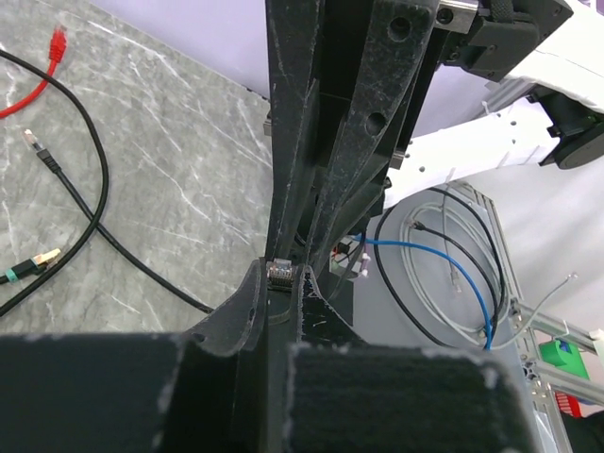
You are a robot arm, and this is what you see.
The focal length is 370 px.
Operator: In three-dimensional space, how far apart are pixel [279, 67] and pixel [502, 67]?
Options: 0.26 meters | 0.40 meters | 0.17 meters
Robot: 0.17 meters
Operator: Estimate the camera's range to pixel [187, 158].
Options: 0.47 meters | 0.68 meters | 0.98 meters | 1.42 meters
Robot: 0.47 meters
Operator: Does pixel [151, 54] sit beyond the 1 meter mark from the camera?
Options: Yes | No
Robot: No
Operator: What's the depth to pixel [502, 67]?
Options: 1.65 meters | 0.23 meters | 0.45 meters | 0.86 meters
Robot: 0.23 meters
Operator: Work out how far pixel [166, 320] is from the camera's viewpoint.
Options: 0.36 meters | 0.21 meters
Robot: 0.36 meters
